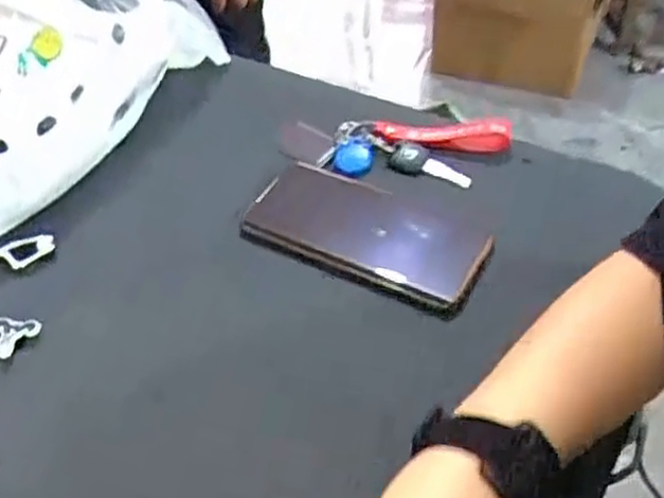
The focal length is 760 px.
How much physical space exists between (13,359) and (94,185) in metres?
0.14

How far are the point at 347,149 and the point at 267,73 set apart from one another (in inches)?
4.99

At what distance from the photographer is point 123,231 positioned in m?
0.53

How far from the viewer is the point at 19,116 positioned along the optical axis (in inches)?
19.80

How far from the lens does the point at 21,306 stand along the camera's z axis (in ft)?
1.60

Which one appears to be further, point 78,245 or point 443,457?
point 78,245

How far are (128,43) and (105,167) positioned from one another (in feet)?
0.30

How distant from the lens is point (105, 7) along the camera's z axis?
1.767 feet

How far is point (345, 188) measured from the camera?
0.54 m

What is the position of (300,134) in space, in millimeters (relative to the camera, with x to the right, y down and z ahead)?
(-24, -87, 575)

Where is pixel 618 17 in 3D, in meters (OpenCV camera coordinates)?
(0.851, -0.687, 2.207)

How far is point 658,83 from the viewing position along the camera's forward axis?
209.1 centimetres

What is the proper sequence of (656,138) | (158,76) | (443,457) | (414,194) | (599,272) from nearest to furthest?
1. (443,457)
2. (599,272)
3. (414,194)
4. (158,76)
5. (656,138)

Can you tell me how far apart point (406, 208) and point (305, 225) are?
7.3cm

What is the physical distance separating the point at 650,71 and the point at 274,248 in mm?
1903

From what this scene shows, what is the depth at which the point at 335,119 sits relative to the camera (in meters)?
0.62

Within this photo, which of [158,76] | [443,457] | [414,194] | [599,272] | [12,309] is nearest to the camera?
[443,457]

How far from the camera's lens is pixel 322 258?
0.50 metres

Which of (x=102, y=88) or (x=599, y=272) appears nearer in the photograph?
(x=599, y=272)

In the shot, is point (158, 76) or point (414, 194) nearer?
point (414, 194)

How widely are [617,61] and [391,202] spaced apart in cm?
170.0

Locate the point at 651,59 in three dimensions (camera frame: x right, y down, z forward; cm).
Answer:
(90.5, -53.5, 210.2)

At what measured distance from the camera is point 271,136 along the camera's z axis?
600 mm
